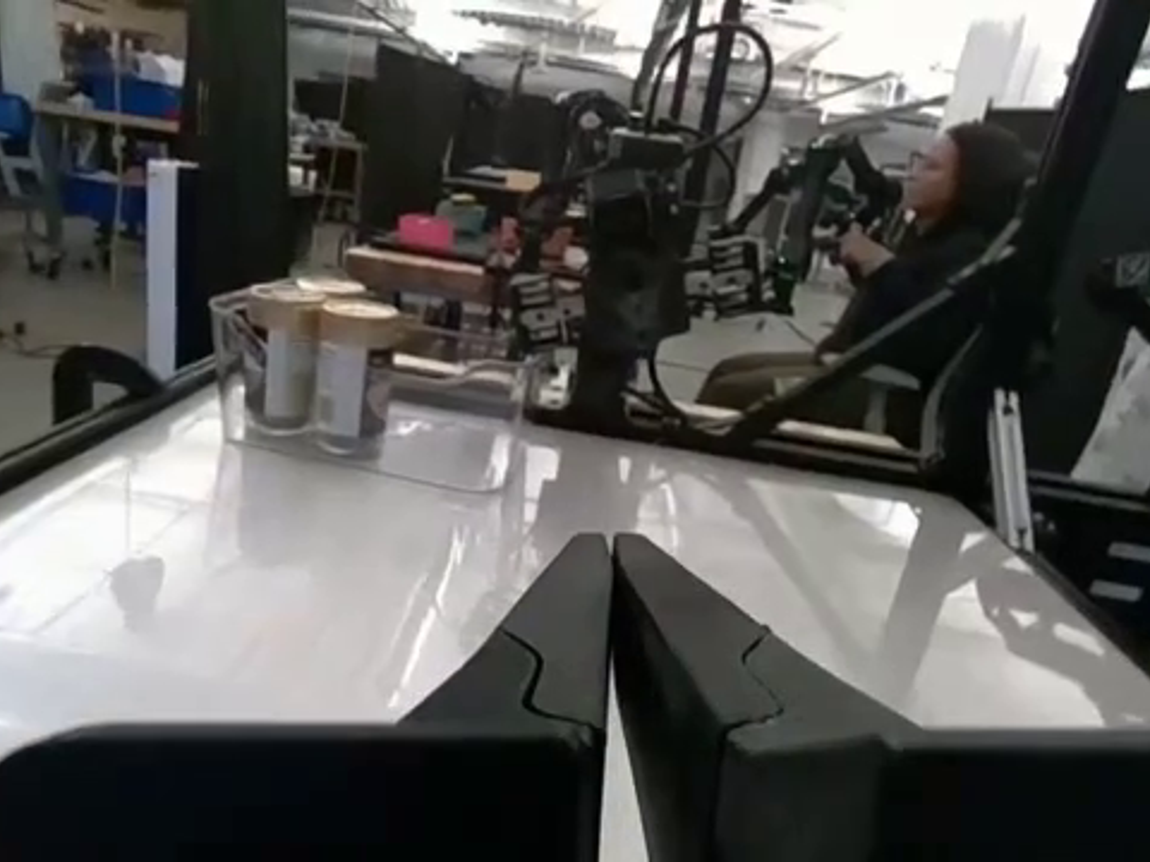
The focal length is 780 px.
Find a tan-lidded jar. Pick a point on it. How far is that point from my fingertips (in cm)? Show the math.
Where the fingertips would meet: at (615, 573), depth ≈ 11.0 cm
Tan-lidded jar: at (360, 324), depth ≈ 59.7 cm
Ahead = object depth - fingertip depth = 59.7 - 11.0 = 48.7 cm
Right of the fingertips ≈ -15.1 cm
Down from the fingertips ≈ -10.6 cm
Straight-line distance = √(ahead² + right² + down²) = √(48.7² + (-15.1)² + (-10.6)²) = 52.1 cm
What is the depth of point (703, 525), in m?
0.607
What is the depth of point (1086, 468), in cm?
291.8
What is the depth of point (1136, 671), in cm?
49.7
